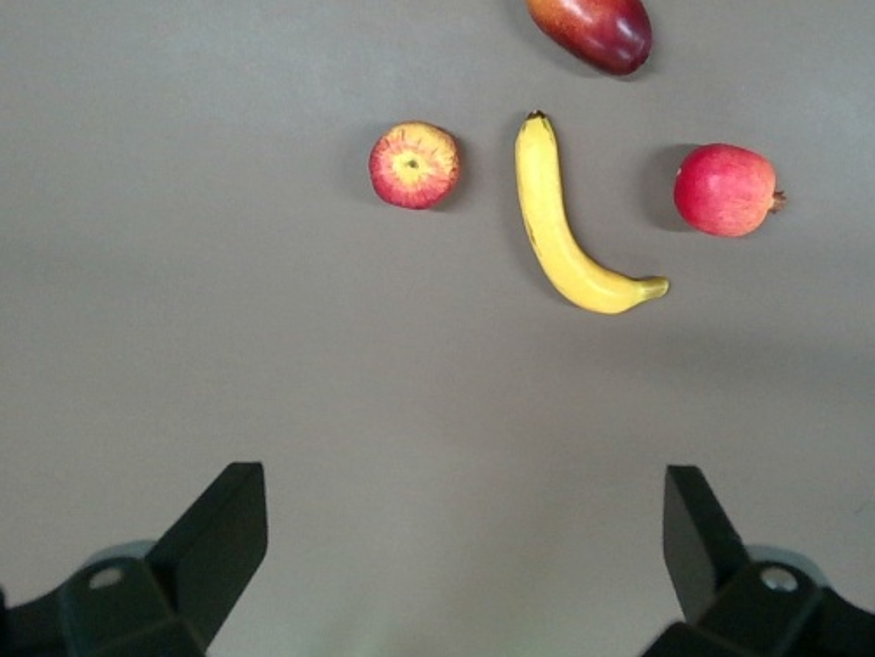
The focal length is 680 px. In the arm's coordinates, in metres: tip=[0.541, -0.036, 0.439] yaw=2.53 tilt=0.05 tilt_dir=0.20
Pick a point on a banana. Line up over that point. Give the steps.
Banana: at (584, 282)
Going straight down, the gripper lands at: (512, 253)
Offset right in the picture ≈ 0.061 m
Offset up in the picture ≈ -0.021 m
Picture right, in the arm's axes = (cos(yaw), sin(yaw)) = (cos(2.53), sin(2.53)) = (-0.819, 0.574)
Picture up, in the arm's axes = (-sin(yaw), cos(yaw)) = (-0.574, -0.819)
Move = offset right · picture right + offset up · picture up = 0.061 · (-0.819, 0.574) + (-0.021) · (-0.574, -0.819) = (-0.038, 0.052) m
Target = tip + move = (0.541, -0.036) + (-0.038, 0.052) = (0.503, 0.016) m
Length of the move = √((-0.038)² + 0.052²) = 0.064 m
Lined up already (within 0.02 m)? 0.064 ≥ 0.02, so no
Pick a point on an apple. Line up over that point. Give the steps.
Apple: at (414, 159)
Going straight down, the gripper lands at: (512, 253)
Offset right in the picture ≈ -0.073 m
Offset up in the picture ≈ 0.083 m
Picture right, in the arm's axes = (cos(yaw), sin(yaw)) = (cos(2.53), sin(2.53)) = (-0.819, 0.574)
Picture up, in the arm's axes = (-sin(yaw), cos(yaw)) = (-0.574, -0.819)
Move = offset right · picture right + offset up · picture up = -0.073 · (-0.819, 0.574) + 0.083 · (-0.574, -0.819) = (0.012, -0.110) m
Target = tip + move = (0.541, -0.036) + (0.012, -0.110) = (0.553, -0.146) m
Length of the move = √(0.012² + (-0.110)²) = 0.111 m
Lined up already (within 0.02 m)? 0.111 ≥ 0.02, so no
